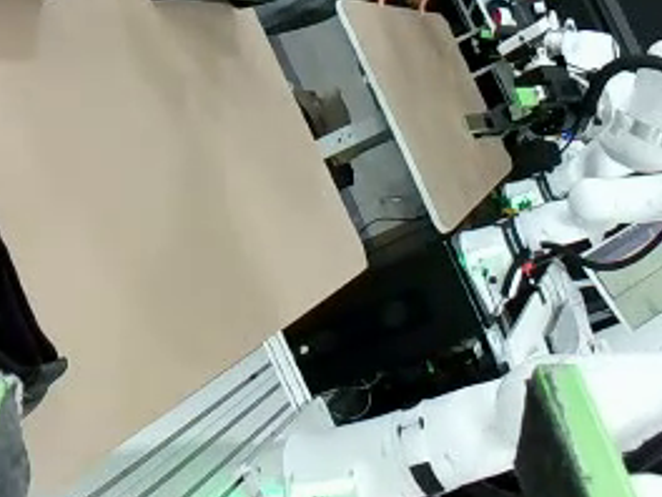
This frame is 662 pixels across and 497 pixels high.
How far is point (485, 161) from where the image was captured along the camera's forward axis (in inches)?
103.41

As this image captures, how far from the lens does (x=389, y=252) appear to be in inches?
86.76

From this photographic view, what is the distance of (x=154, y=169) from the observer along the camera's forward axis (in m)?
0.852

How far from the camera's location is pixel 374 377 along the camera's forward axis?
7.798ft

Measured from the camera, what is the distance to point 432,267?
2146 mm

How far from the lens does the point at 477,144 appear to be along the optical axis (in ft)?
8.656

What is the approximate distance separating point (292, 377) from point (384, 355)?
108.6cm

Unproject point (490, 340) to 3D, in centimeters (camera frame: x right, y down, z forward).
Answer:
(38.8, 22.7, 219.6)

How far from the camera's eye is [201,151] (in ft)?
3.111

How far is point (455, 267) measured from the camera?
2.119 meters

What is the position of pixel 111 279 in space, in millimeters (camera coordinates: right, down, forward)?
(-178, 27, 728)

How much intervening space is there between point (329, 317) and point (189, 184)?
4.747 ft

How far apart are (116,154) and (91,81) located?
0.074 m

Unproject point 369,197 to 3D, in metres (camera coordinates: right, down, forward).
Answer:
(0.104, -0.136, 2.428)

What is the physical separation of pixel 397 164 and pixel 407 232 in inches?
8.97

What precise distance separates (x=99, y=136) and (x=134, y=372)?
21.9 cm

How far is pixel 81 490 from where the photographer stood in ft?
2.639

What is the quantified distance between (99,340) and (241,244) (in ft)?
0.957
